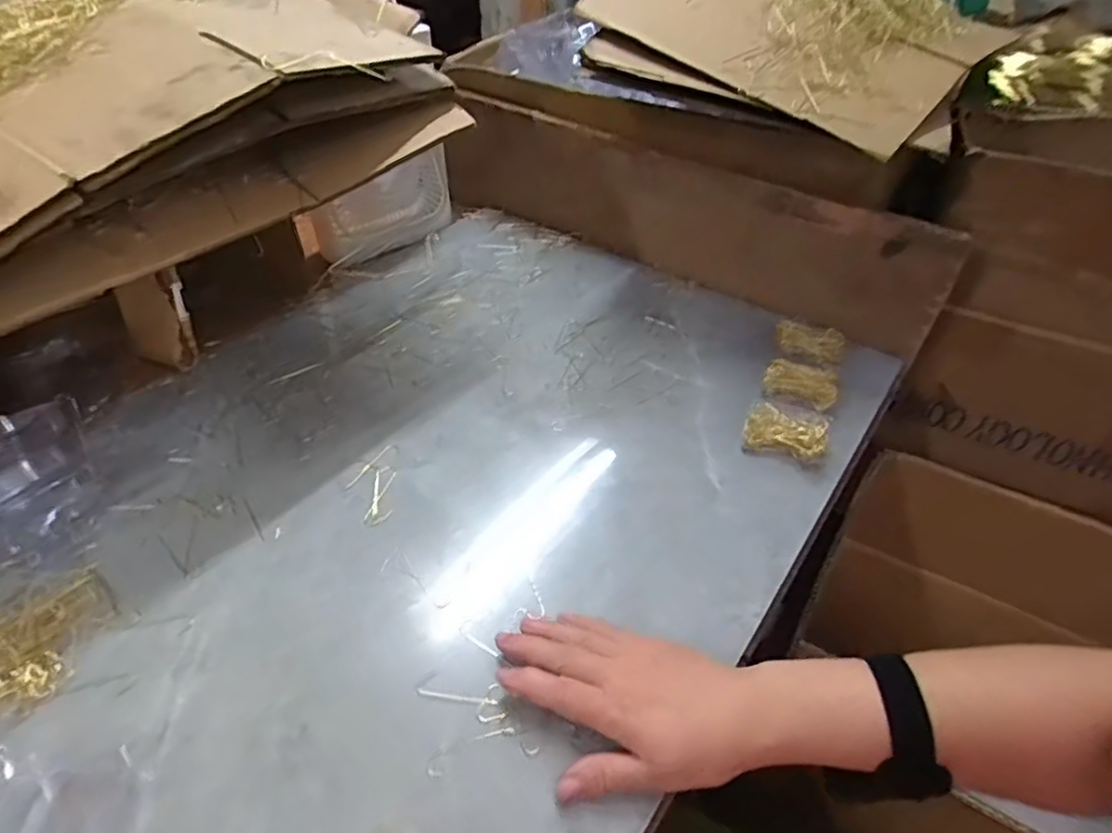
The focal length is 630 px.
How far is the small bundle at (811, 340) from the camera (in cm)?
66.7
